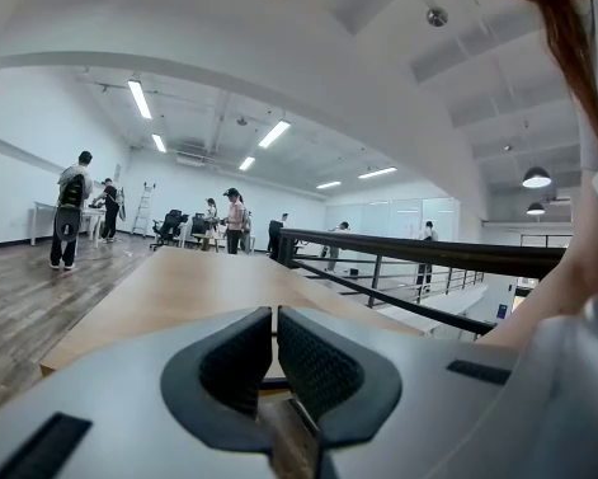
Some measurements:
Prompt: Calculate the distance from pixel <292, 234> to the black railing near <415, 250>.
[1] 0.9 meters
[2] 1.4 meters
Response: 1

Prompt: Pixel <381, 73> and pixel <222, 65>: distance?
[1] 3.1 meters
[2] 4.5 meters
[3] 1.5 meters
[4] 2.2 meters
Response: 4

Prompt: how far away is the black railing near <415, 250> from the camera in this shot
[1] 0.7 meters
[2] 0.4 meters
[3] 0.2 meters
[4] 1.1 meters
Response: 1

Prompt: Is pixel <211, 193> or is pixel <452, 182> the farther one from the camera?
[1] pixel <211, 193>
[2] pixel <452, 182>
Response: 1

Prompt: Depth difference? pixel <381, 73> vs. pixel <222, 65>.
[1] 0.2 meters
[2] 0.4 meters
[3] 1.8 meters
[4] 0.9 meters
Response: 4

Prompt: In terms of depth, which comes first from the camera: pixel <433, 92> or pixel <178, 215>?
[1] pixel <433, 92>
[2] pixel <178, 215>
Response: 1

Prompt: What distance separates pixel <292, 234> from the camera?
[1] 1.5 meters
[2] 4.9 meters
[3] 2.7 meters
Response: 1

